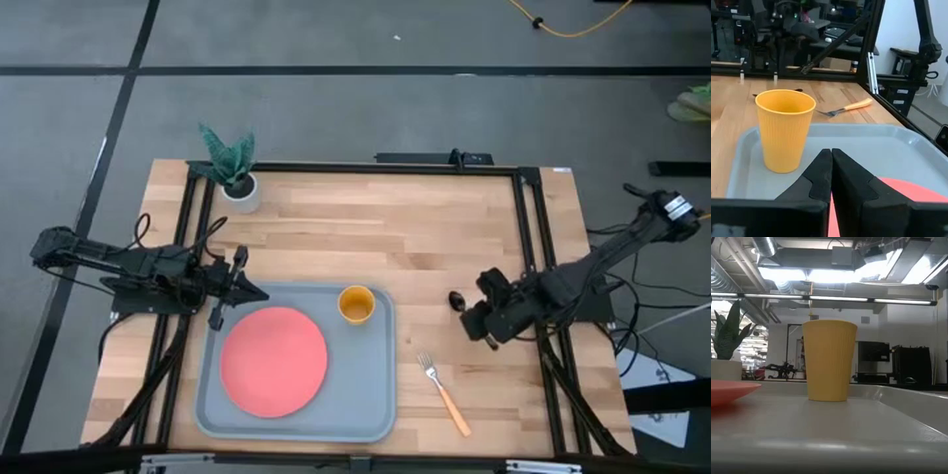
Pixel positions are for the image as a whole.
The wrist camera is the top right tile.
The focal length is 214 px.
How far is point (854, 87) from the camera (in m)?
0.747
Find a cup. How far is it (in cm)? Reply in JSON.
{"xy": [785, 128], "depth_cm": 27.4}
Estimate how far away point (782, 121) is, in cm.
26.7
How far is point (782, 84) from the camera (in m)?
0.683
